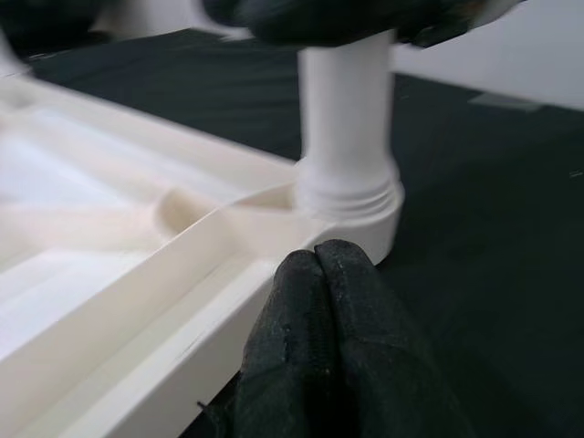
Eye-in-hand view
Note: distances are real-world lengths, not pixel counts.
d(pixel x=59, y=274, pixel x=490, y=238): 10 inches
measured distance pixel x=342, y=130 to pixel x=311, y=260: 4 inches
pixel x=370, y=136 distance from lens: 7 inches
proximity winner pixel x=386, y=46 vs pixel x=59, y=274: pixel x=386, y=46
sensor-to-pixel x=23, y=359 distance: 6 inches
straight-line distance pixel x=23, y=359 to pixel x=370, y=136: 7 inches
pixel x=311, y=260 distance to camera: 3 inches
